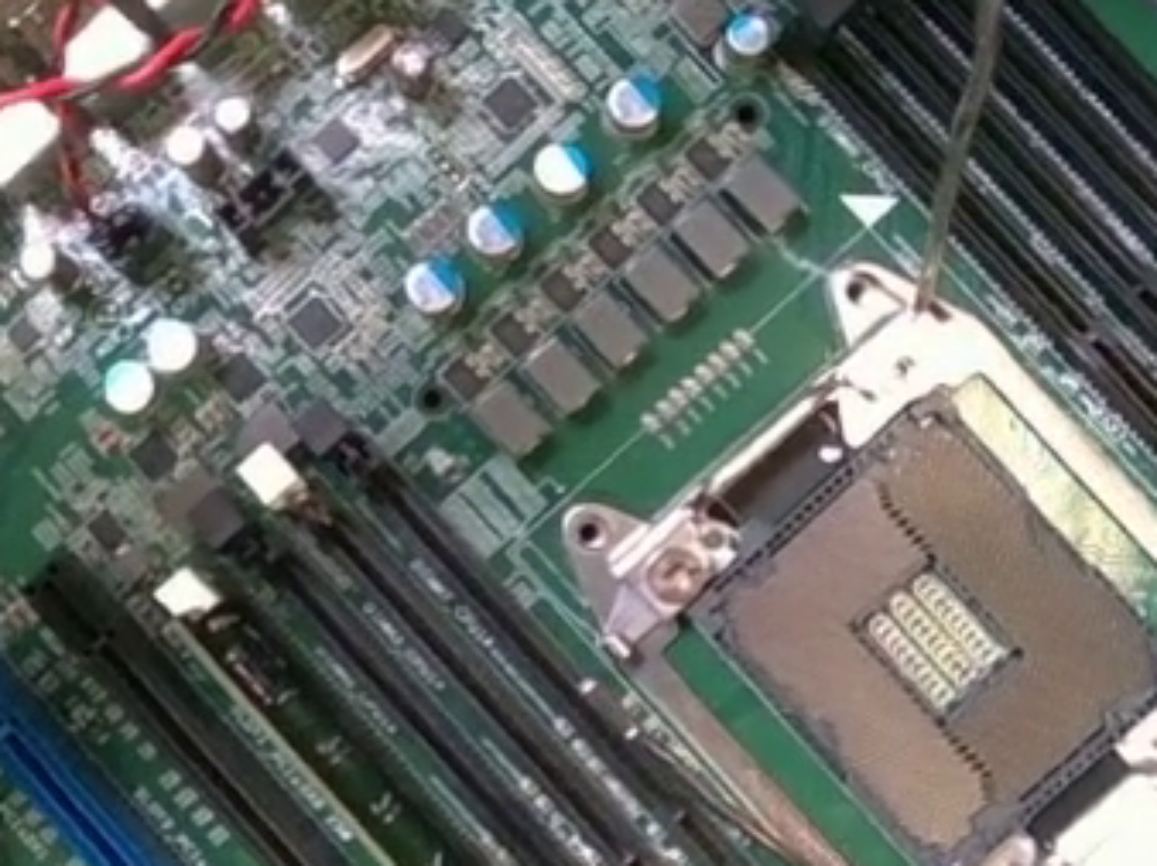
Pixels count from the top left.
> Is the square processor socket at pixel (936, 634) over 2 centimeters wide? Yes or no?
Yes
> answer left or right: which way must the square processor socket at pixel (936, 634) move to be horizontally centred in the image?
left
